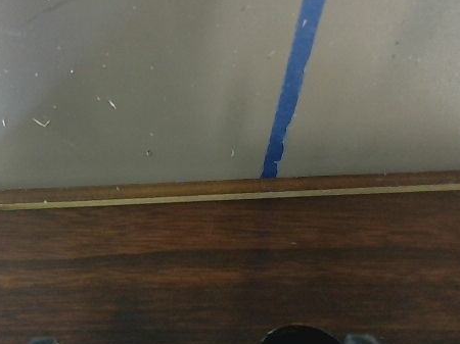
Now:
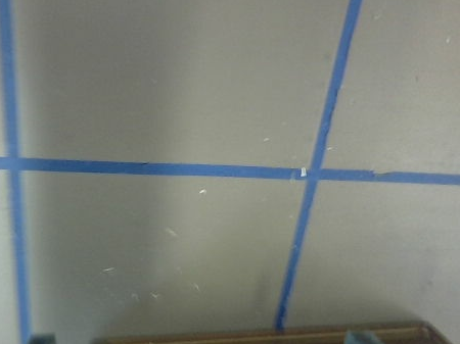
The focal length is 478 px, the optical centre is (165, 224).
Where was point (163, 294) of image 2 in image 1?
[53, 119]
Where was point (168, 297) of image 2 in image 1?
[64, 124]
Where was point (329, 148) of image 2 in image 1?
out of view
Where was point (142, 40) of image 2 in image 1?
out of view
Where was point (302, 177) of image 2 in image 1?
out of view
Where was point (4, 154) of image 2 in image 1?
out of view
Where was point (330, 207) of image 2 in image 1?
out of view
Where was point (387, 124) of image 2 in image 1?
out of view
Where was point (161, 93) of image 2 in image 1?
out of view
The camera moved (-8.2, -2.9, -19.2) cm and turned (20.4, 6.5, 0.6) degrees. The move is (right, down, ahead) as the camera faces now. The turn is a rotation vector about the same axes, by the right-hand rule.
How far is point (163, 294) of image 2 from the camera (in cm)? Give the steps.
Match in image 1: (53, 119)
Lens distortion: small
Without the rotation = (53, 119) rotated by (-20.4, -6.5, -0.6) degrees = (-5, 292)
Parallax in x = -5 − 163 = -168 px
Pixels from centre = -5 − 165 = -170 px
Depth = (focal length × move right − pixels from centre × move ahead) ÷ parallax = (478 × (-8.2) − (-170) × (-19.2)) ÷ (-168) = (-3919.6 − 3264) ÷ (-168) = -7183.6 ÷ (-168) = 42.8 cm
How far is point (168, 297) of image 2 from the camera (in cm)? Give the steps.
Match in image 1: (64, 124)
Lens distortion: small
Without the rotation = (64, 124) rotated by (-20.4, -6.5, -0.6) degrees = (6, 297)
Parallax in x = 6 − 168 = -162 px
Pixels from centre = 6 − 165 = -159 px
Depth = (focal length × move right − pixels from centre × move ahead) ÷ parallax = (478 × (-8.2) − (-159) × (-19.2)) ÷ (-162) = (-3919.6 − 3052.8) ÷ (-162) = -6972.4 ÷ (-162) = 43.0 cm
